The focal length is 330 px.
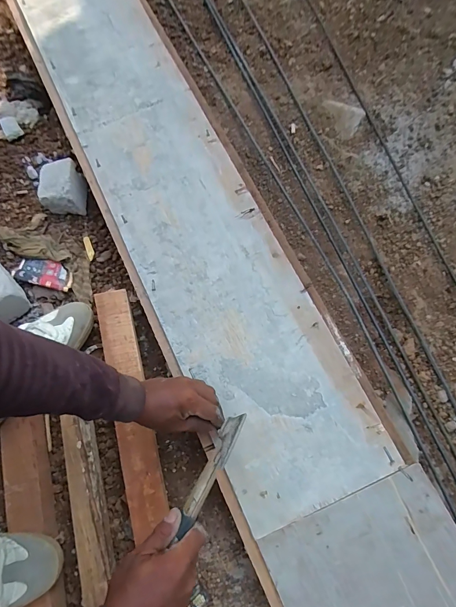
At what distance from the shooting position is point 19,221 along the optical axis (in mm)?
738

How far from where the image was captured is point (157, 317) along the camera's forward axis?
556 mm

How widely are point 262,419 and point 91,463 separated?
10.76 inches

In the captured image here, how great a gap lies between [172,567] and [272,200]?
69.7cm

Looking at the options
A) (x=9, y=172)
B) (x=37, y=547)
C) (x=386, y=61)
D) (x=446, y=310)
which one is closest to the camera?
(x=37, y=547)

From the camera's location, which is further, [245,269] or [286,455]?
[245,269]

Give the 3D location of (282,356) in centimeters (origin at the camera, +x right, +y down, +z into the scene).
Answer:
(8.4, 9.1, 52.7)

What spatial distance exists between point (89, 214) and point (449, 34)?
928 mm

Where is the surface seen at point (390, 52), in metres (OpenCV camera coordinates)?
(0.367, -0.551, 0.903)

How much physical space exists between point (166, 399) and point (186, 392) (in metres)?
0.027

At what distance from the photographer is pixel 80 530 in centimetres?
42.5

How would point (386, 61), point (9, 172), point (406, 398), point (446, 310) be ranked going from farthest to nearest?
point (386, 61) > point (9, 172) > point (446, 310) > point (406, 398)

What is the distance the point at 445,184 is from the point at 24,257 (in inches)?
35.48

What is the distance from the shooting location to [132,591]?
28.2 centimetres

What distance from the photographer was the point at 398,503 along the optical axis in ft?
1.450

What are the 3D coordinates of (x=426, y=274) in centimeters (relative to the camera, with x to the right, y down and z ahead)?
(39.2, -4.3, 70.6)

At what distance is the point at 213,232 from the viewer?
2.023 ft

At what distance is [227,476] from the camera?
1.487 ft

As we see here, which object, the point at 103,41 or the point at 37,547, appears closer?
the point at 37,547

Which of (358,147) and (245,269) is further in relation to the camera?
(358,147)

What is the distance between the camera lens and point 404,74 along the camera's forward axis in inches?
34.87

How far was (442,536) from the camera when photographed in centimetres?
42.2

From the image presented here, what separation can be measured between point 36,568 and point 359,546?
452 mm
